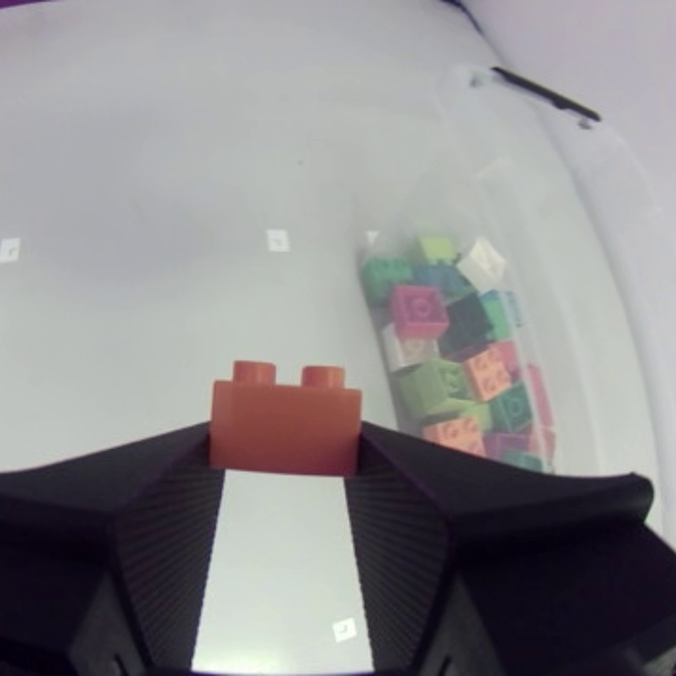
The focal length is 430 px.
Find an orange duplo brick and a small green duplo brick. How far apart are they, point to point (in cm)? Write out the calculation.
Orange duplo brick: at (282, 425), depth ≈ 8.0 cm
Small green duplo brick: at (507, 404), depth ≈ 16.9 cm
Difference in the image plane ≈ 10.0 cm
Depth difference = 16.9 − 8.0 = 8.9 cm
Total distance = √(difference in the image plane² + depth difference²) = √(10.0² + 8.9²) = 13.4 cm
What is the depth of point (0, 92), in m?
0.294
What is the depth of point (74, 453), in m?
0.225
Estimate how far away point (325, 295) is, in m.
0.309
